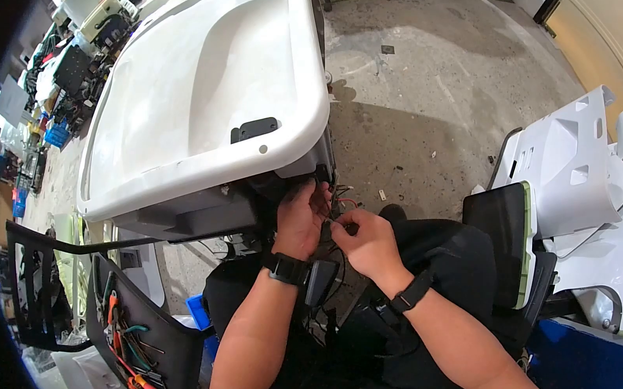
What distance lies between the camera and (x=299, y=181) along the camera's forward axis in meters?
0.395

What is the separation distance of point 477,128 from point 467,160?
172mm

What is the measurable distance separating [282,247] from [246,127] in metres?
0.163

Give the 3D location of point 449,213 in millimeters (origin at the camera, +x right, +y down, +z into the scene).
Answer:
(495, 70, 773)

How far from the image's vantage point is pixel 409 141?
0.846 metres

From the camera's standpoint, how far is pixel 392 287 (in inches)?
10.76

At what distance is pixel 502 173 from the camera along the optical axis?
2.290 feet

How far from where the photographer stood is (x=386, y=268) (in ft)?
0.918

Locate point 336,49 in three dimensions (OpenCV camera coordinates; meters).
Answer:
(0.091, -0.682, 0.992)

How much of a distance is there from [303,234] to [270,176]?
0.090 meters

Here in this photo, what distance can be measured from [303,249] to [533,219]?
59.3cm

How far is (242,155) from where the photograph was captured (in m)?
0.201

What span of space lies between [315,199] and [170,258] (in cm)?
82.1

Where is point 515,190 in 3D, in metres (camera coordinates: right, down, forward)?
(0.546, -0.012, 0.485)

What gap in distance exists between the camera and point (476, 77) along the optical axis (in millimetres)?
864

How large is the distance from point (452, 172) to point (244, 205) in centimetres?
75.3

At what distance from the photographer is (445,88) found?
0.876m

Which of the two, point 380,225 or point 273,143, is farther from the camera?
point 380,225

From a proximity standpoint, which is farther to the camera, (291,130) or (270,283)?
(270,283)

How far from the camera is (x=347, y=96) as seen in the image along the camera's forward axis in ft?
3.034
